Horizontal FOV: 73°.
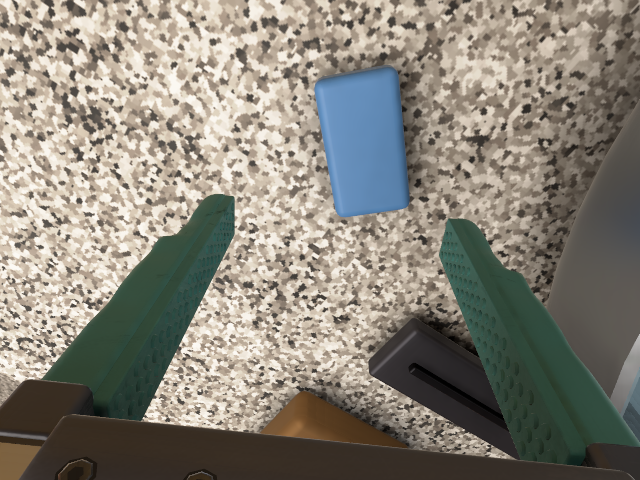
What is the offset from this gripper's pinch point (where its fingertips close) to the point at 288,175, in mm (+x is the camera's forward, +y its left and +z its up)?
(131, 29, 39)

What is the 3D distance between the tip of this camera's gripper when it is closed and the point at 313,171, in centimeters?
13.6

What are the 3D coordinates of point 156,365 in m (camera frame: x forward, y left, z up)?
(0.097, 0.037, -0.028)

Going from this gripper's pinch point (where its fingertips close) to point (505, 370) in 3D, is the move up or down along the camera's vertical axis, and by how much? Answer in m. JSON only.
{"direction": "down", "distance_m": 0.037}

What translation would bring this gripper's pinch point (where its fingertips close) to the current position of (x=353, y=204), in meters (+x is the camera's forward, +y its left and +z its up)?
(0.115, -0.015, 0.018)

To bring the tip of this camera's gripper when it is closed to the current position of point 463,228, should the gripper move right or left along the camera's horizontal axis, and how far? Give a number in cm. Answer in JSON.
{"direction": "right", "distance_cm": 4.4}

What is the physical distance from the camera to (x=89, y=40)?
26.5 cm

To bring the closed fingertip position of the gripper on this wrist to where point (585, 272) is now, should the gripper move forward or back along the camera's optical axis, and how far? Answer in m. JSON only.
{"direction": "forward", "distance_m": 0.032}

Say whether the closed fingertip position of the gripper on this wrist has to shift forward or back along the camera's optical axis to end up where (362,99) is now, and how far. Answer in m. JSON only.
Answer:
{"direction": "forward", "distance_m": 0.084}

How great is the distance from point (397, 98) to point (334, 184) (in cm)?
6.5

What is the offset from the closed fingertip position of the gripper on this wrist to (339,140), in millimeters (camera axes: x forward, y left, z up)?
(96, -5, 55)

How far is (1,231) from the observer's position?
33.0 cm

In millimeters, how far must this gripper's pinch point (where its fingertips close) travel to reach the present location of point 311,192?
139

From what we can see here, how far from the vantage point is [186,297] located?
0.371 feet

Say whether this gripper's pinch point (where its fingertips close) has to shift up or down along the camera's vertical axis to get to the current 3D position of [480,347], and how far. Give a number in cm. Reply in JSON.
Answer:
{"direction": "down", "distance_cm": 3.5}

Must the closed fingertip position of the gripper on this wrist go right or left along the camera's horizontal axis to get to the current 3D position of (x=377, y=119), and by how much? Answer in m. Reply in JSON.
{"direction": "right", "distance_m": 0.027}

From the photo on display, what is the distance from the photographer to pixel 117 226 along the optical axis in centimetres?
32.4

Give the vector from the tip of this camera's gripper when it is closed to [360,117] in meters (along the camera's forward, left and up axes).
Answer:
(0.089, -0.017, 0.068)

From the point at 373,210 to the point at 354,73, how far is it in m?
0.086

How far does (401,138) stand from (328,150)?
45 millimetres
